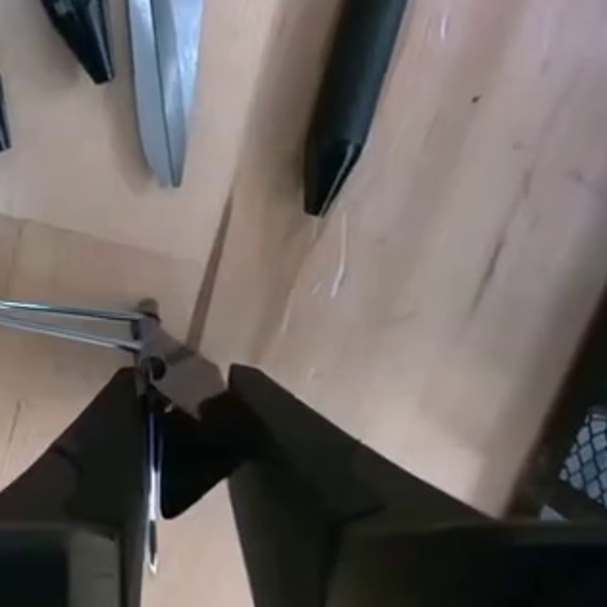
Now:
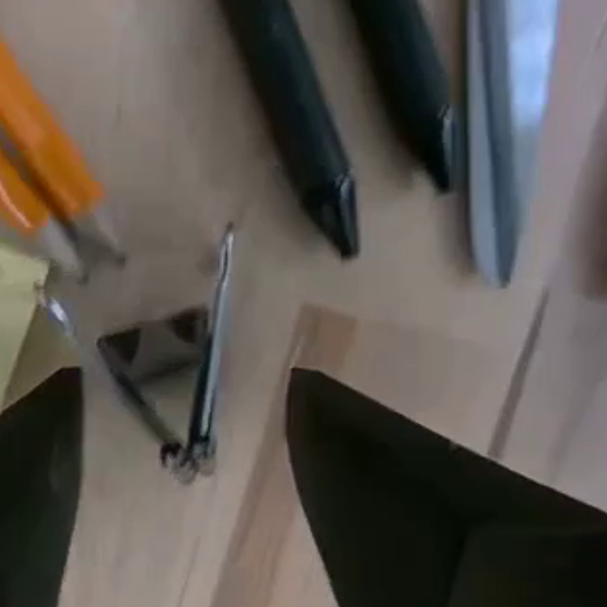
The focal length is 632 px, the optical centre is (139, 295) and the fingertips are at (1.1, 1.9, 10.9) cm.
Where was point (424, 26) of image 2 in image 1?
out of view
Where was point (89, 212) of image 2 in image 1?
out of view
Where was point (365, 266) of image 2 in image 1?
[30, 166]
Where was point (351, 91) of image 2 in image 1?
out of view
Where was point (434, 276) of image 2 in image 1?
[109, 178]
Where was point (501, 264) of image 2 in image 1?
[173, 166]
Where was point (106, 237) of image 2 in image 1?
out of view
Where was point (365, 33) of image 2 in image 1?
out of view
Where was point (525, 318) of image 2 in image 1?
[207, 225]
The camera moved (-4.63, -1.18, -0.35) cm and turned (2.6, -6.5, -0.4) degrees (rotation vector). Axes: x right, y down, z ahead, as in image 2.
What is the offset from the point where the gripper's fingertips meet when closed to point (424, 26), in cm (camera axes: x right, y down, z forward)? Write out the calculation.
Match in image 1: out of view, so can't triangulate
Estimated depth: about 10.1 cm
Right of the camera = (x - centre x) * depth / focal length = (424 - 139) * 10.1 / 632 = 4.6 cm
Down from the camera = (y - centre y) * depth / focal length = (26 - 295) * 10.1 / 632 = -4.3 cm
From the fingertips = (right, down, depth) - fingertips = (4.6, -4.3, 10.1) - (1.1, 1.9, 10.9) = (3.5, -6.2, -0.8) cm
Would the fingertips close on that exact spot? no
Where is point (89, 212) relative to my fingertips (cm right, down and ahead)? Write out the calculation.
Match in image 1: out of view, so can't triangulate
Estimated depth: about 10.7 cm
Right of the camera = (x - centre x) * depth / focal length = (89 - 139) * 10.7 / 632 = -0.8 cm
Down from the camera = (y - centre y) * depth / focal length = (212 - 295) * 10.7 / 632 = -1.4 cm
From the fingertips = (right, down, depth) - fingertips = (-0.8, -1.4, 10.7) - (1.1, 1.9, 10.9) = (-1.9, -3.3, -0.2) cm
Would the fingertips close on that exact spot? no
